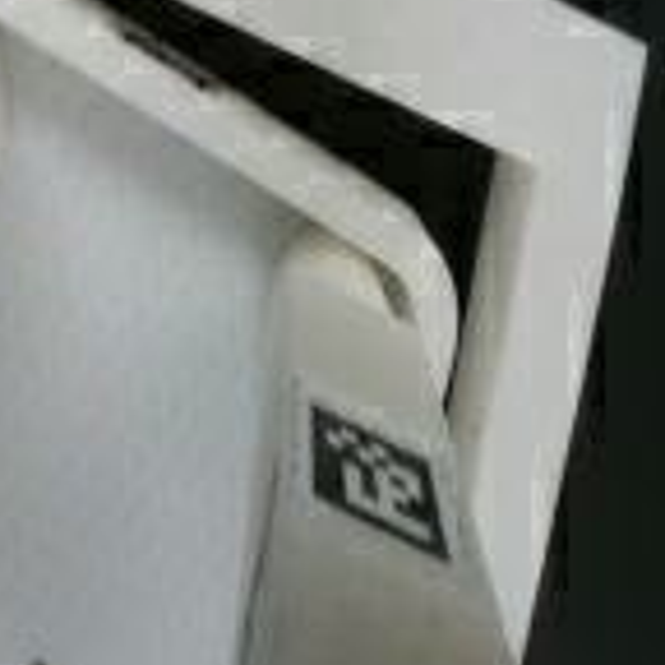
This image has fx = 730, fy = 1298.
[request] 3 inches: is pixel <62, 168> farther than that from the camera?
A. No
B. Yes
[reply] B.
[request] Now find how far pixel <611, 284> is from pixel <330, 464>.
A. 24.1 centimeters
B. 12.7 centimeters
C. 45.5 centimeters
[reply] B.
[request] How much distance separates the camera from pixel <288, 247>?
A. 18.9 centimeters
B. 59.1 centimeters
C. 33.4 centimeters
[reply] A.
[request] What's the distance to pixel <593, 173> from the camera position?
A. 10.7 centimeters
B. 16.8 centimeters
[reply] B.
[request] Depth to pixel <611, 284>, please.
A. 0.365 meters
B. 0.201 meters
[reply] B.
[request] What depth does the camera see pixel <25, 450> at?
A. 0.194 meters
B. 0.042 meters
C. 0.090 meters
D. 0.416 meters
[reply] A.
